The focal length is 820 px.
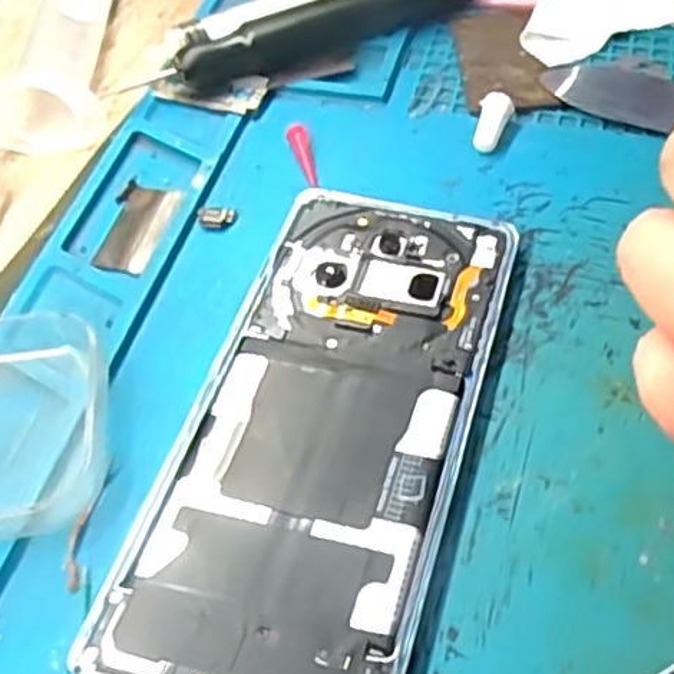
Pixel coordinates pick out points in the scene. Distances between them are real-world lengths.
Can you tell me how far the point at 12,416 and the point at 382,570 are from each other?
0.11 m

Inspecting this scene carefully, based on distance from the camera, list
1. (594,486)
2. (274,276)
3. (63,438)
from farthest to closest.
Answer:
(274,276)
(63,438)
(594,486)

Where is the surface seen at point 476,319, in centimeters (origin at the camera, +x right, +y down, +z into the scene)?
(4.1, -0.5, 23.8)

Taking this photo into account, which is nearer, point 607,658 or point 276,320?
point 607,658

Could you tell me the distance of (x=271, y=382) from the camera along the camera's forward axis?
0.23 m

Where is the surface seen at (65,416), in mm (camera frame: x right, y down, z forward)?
(-74, 22, 236)

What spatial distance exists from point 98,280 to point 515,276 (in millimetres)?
130

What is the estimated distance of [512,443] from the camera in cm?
21.9

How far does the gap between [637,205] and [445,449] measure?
11.8 centimetres

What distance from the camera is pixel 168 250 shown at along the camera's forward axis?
275mm

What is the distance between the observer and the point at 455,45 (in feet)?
1.09

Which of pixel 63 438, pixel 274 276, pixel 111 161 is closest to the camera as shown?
pixel 63 438

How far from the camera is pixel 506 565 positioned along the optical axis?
0.647 feet

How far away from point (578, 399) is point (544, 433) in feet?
0.05

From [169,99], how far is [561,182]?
0.15 m

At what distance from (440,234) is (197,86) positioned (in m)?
0.12

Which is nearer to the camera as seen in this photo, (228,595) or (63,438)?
(228,595)

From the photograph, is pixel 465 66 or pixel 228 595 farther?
pixel 465 66

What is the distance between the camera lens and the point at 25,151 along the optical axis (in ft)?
1.05

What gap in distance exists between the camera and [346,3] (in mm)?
323

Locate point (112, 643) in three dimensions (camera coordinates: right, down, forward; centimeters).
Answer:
(-5.0, 6.9, 18.9)

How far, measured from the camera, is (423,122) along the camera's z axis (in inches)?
11.99

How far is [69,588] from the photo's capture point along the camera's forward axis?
0.679 feet
